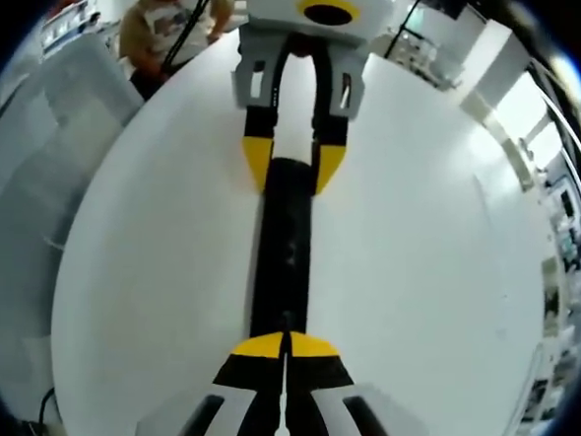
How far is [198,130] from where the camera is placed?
0.196m

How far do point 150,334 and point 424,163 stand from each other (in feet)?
1.216

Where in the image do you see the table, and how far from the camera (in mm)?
(144, 235), 141 mm

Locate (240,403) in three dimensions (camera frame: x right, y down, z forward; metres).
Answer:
(-0.014, 0.054, 0.041)

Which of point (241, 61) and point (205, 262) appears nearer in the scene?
point (241, 61)

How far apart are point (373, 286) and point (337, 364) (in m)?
0.108

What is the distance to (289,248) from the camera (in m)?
0.143

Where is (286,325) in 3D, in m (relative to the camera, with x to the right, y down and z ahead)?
(-0.002, 0.068, 0.122)

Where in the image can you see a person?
(168,22)

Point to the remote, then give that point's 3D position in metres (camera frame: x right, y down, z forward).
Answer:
(287, 254), at (-0.002, 0.024, 0.140)

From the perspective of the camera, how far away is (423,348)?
0.143 metres

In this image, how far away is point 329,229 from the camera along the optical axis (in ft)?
0.573

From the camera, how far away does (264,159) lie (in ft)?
0.487

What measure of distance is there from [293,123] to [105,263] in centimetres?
23.8

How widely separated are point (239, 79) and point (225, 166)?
0.282 feet

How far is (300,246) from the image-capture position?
14.7cm

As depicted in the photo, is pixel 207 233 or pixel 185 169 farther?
pixel 185 169

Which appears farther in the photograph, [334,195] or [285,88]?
[285,88]

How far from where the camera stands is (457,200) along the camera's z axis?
23.9cm

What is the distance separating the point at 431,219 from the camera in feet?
0.683
